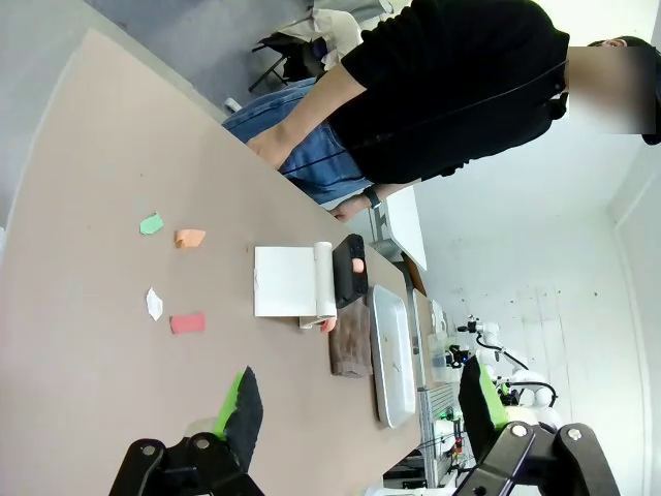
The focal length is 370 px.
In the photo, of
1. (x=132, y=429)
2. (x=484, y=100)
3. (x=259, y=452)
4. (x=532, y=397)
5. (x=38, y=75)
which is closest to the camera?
(x=132, y=429)

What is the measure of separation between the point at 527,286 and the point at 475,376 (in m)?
3.773

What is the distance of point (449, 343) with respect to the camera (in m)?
2.172

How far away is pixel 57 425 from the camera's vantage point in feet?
0.716

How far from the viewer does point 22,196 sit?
0.231m

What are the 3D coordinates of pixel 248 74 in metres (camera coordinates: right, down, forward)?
(-0.538, -1.172, 2.229)

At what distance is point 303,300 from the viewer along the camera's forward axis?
0.513 m

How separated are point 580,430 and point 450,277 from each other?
151.46 inches

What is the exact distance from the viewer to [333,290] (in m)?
0.514

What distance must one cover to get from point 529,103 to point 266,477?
79.9 cm

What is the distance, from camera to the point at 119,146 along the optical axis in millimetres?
338

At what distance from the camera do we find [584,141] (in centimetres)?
256.1

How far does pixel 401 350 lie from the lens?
1082 millimetres

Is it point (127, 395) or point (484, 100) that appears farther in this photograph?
point (484, 100)

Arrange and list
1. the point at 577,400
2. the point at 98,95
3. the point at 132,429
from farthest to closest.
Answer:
the point at 577,400, the point at 98,95, the point at 132,429

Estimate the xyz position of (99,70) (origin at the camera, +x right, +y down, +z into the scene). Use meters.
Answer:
(-0.250, -0.198, 0.318)

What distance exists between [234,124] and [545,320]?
3.458m

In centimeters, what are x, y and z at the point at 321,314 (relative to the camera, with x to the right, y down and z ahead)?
(-1.2, 8.2, 50.2)

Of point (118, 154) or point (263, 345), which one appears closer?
point (118, 154)

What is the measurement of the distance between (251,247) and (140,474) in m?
0.462

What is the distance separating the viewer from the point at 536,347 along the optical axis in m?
3.175

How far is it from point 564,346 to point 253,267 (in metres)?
3.567

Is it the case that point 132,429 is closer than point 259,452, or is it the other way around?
point 132,429
